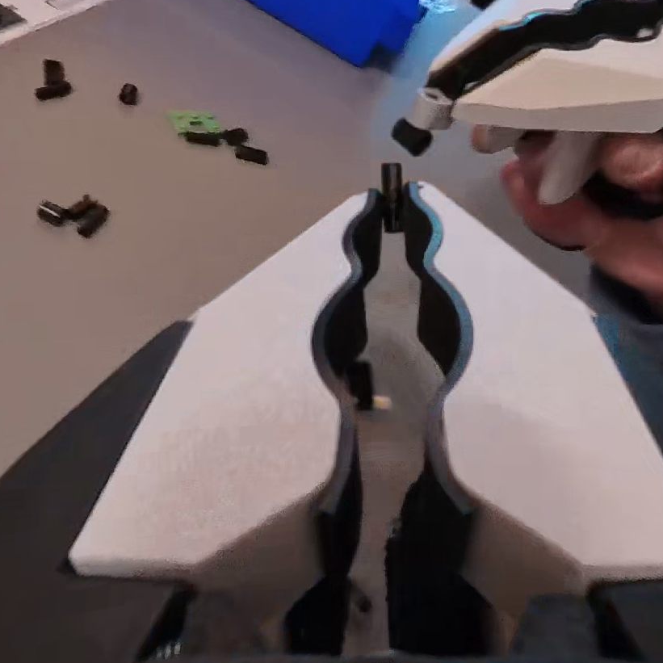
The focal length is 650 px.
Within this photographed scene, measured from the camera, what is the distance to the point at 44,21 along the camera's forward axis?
0.330 meters

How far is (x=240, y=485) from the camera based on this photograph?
0.074 m

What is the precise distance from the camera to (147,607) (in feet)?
0.213

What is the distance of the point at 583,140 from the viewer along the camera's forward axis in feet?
0.596

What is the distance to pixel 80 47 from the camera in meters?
0.332

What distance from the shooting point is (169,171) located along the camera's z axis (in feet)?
1.011

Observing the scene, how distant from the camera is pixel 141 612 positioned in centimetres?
6.5

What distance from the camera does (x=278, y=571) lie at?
73 mm

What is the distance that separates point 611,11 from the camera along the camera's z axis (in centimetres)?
18.3
